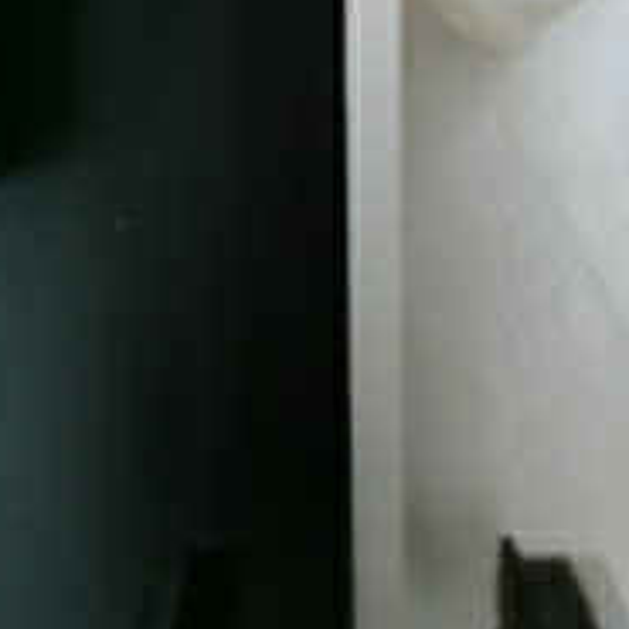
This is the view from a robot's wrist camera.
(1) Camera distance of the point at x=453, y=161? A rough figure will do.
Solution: 0.10m
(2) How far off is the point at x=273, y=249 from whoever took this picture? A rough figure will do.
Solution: 0.10m
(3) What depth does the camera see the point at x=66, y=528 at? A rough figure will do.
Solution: 0.10m
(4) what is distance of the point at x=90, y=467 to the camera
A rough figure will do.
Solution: 0.10m
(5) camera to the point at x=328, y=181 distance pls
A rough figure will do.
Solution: 0.10m
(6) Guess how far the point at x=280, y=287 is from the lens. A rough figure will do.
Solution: 0.10m
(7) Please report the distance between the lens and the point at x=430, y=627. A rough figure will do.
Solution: 0.10m
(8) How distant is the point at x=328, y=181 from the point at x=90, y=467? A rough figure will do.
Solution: 0.05m
